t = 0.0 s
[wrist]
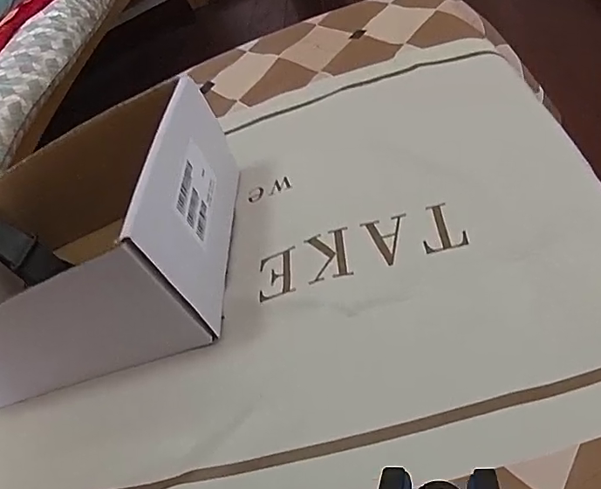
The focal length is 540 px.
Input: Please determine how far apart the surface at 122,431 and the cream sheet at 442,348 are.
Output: about 15.1 cm
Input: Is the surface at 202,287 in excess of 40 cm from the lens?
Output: no
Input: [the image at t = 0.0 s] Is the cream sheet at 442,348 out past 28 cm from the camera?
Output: no
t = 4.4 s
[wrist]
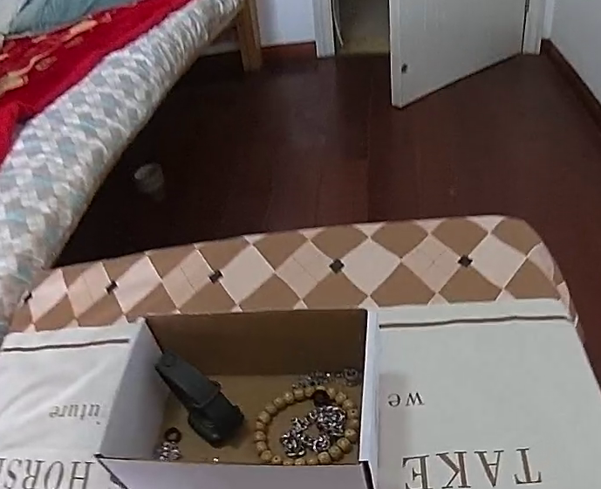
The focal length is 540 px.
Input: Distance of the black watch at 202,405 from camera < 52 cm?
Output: yes
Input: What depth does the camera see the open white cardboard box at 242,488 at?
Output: about 31.6 cm
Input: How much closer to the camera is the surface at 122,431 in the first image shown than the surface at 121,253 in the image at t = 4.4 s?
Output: 115.9 cm
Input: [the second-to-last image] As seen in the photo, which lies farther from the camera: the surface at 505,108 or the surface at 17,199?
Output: the surface at 17,199
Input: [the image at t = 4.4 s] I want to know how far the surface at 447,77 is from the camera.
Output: about 184.0 cm
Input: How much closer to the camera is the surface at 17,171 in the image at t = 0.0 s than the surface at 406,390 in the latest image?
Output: 8.4 cm
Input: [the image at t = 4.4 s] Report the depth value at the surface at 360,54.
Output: about 222.1 cm
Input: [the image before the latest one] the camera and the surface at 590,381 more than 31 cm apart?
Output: no
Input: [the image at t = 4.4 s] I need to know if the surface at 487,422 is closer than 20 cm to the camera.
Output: no
